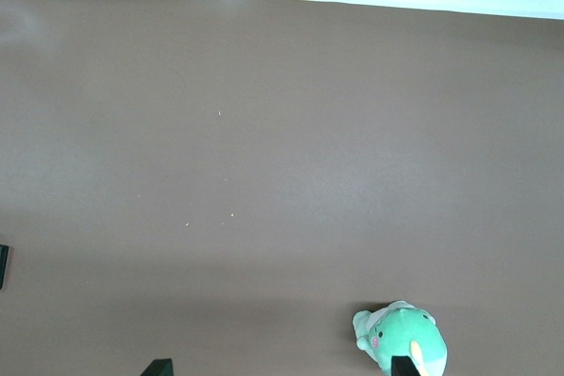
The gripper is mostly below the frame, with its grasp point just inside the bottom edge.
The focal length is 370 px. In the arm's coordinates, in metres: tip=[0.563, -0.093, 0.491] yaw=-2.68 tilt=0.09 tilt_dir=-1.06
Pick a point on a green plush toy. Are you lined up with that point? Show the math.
Green plush toy: at (401, 328)
Where the gripper would land: (300, 257)
Offset right in the image ≈ 0.138 m
Offset up in the image ≈ -0.083 m
Image right, in the arm's axes = (cos(yaw), sin(yaw)) = (cos(-2.68), sin(-2.68)) = (-0.895, -0.445)
Image up, in the arm's axes = (-sin(yaw), cos(yaw)) = (0.445, -0.895)
Move = offset right × image right + offset up × image up = 0.138 × (-0.895, -0.445) + (-0.083) × (0.445, -0.895) = (-0.160, 0.013) m
New position = tip + move = (0.563, -0.093) + (-0.160, 0.013) = (0.403, -0.080) m
Length of the move = √((-0.160)² + 0.013²) = 0.161 m
Lined up (within 0.02 m)? 0.161 ≥ 0.02, so no
